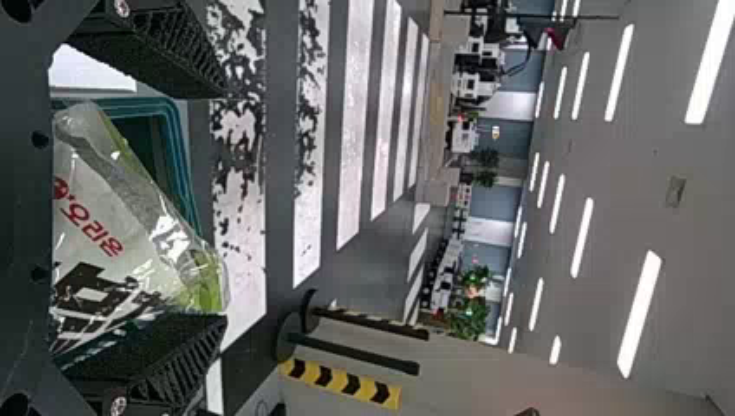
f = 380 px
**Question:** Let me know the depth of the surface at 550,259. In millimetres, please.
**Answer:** Roughly 7805 millimetres.

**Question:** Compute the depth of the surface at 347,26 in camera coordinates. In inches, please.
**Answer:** Roughly 106.7 inches.

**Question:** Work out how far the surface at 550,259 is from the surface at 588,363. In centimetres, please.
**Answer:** Roughly 343.1 centimetres.

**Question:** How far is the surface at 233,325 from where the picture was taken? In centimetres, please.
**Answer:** Roughly 189.4 centimetres.

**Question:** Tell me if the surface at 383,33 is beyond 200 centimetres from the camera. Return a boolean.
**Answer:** True

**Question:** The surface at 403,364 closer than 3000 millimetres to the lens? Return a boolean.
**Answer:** True

